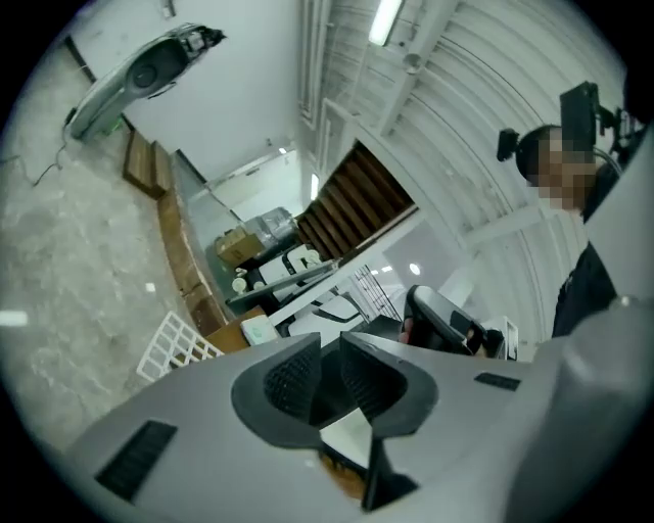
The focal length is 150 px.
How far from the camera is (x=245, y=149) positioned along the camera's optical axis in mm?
2399

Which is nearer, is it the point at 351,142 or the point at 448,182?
the point at 448,182

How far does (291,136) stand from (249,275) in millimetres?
2991

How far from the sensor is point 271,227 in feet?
7.564

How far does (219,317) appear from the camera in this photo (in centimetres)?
106.8

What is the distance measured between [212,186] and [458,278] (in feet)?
14.436

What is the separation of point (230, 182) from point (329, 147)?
2173 millimetres

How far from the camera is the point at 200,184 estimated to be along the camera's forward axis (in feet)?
7.729

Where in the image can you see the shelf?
(171,345)

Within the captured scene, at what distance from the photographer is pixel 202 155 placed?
1907 mm

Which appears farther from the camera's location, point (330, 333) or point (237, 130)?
point (237, 130)

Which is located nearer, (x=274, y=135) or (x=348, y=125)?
(x=348, y=125)

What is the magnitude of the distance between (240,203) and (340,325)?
3794 mm

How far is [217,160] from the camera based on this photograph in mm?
2196

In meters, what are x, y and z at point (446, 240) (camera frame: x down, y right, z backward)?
(-0.243, 1.507, -1.705)

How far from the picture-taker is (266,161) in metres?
2.877

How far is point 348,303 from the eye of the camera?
1.752 meters

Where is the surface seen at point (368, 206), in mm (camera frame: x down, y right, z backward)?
(-896, 670, -2506)
